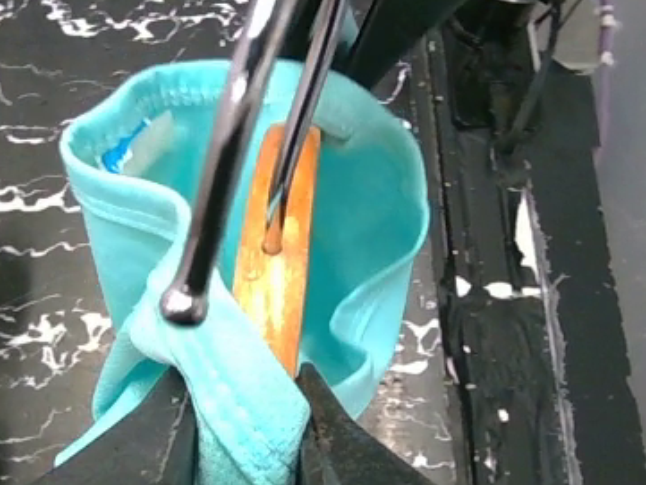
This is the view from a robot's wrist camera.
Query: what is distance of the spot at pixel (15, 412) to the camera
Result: Its depth is about 444 mm.
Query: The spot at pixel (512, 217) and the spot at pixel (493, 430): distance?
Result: I get 159 mm.
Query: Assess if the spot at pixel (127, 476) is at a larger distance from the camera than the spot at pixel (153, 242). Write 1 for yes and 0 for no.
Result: 0
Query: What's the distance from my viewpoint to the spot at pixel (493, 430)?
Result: That's 484 mm.
